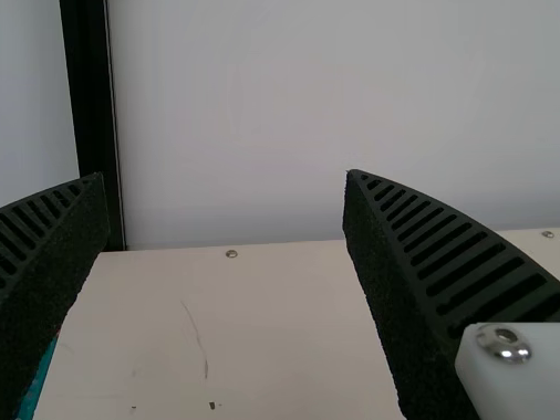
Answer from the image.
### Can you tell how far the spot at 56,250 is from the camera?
about 10.3 centimetres

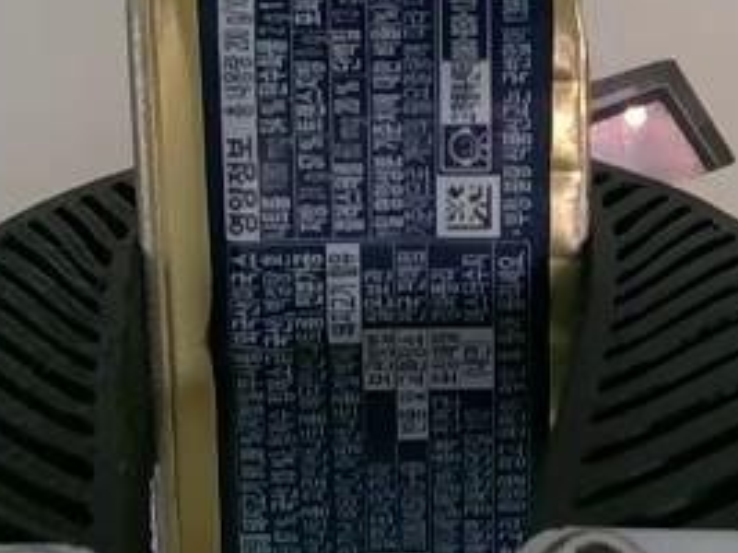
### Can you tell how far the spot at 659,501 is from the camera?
about 8.2 centimetres

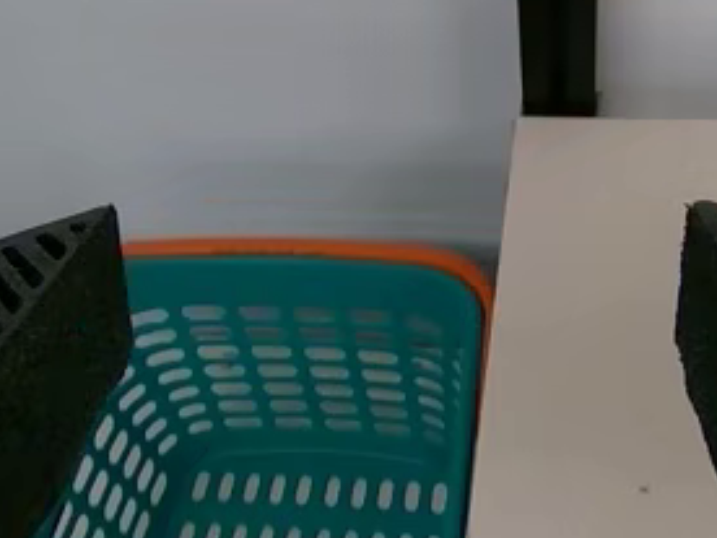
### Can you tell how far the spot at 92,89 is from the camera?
about 68.5 centimetres

